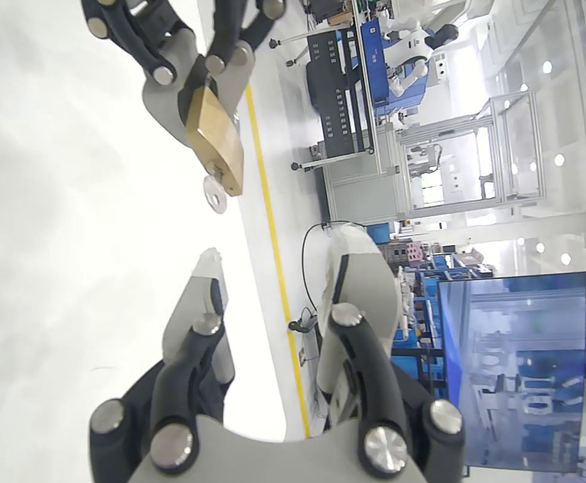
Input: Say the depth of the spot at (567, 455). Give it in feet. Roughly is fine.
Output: 6
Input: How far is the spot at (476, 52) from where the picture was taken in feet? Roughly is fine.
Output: 19
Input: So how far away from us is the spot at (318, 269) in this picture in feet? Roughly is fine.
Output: 10
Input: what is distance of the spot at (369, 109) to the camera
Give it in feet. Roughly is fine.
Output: 8
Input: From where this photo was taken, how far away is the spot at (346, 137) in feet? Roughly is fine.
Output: 9
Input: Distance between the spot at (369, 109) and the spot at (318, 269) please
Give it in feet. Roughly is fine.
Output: 5
